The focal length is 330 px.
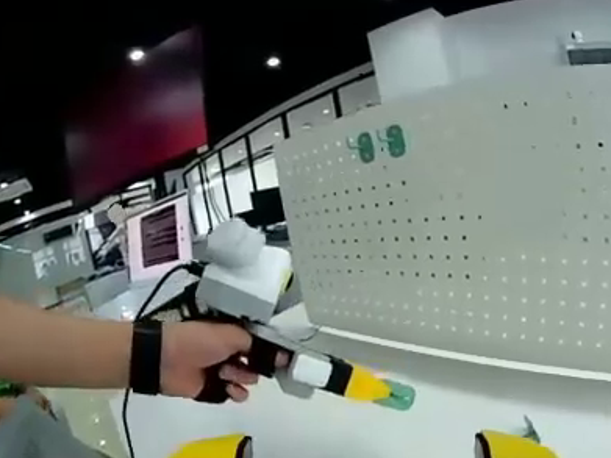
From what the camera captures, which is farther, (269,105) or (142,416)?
(269,105)

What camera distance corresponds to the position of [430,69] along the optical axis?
2412 millimetres

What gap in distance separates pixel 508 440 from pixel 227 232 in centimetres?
23.0

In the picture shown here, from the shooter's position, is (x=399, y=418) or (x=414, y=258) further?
(x=414, y=258)

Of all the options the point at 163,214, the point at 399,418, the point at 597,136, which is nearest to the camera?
the point at 597,136

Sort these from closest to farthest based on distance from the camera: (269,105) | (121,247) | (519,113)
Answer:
(519,113) → (121,247) → (269,105)

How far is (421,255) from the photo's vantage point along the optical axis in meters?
0.429

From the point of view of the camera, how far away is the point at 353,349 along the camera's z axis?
1.704 feet

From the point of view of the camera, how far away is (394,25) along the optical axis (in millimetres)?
2566

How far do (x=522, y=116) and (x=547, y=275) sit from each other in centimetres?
18.6

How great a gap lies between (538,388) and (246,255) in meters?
0.359

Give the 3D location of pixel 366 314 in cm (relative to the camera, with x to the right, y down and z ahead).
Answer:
(10.0, 14.3, 52.9)

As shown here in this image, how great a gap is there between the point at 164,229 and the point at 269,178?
4.150 metres

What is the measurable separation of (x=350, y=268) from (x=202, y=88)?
542 mm

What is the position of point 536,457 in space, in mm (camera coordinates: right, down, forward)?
(65, 64, 60)

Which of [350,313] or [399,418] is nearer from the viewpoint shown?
[399,418]

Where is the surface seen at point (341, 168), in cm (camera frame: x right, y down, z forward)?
(5.3, -9.5, 50.5)

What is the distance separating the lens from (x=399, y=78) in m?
2.647

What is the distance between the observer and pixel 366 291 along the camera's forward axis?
518 millimetres

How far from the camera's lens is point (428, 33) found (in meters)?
2.345

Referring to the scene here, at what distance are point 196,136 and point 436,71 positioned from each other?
238.3 cm

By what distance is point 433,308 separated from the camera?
42.9 centimetres

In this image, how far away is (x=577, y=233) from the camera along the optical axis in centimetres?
26.6
